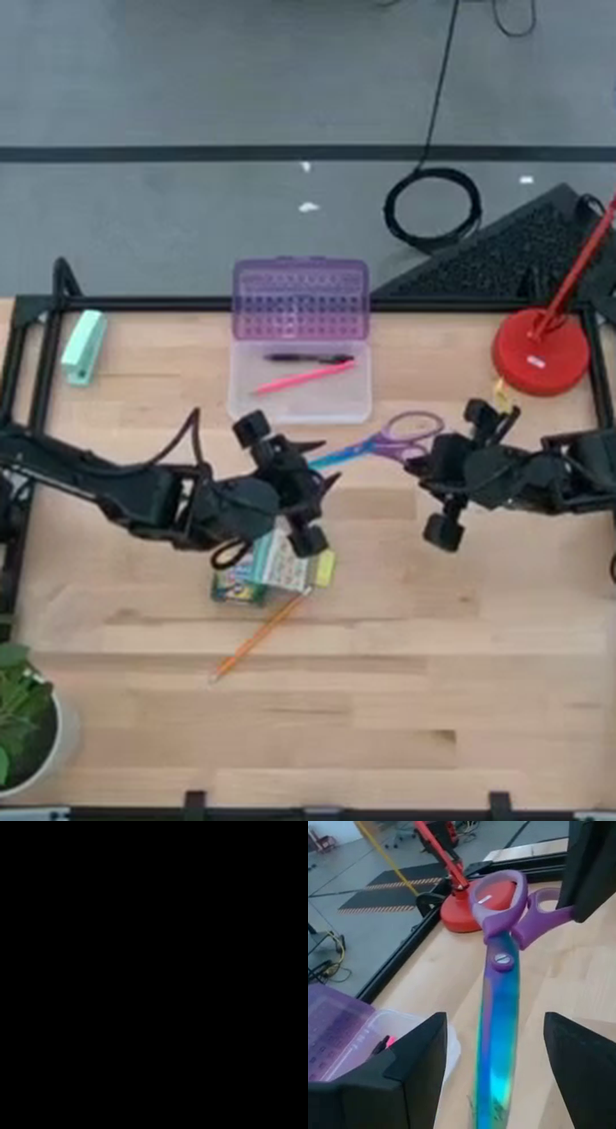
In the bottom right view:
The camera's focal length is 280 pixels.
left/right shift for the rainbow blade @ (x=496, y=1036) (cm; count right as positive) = -0.2
